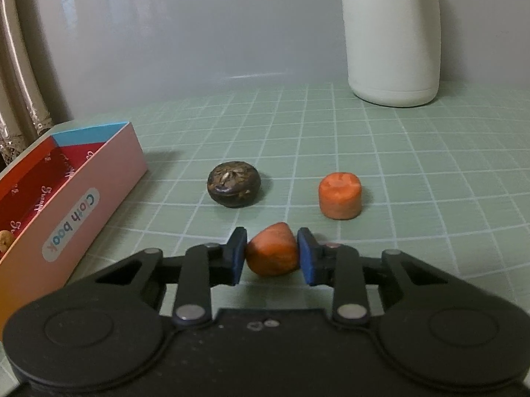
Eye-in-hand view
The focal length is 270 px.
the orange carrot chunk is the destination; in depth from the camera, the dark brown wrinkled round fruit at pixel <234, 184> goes closer
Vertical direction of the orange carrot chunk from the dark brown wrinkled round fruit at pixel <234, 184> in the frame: down
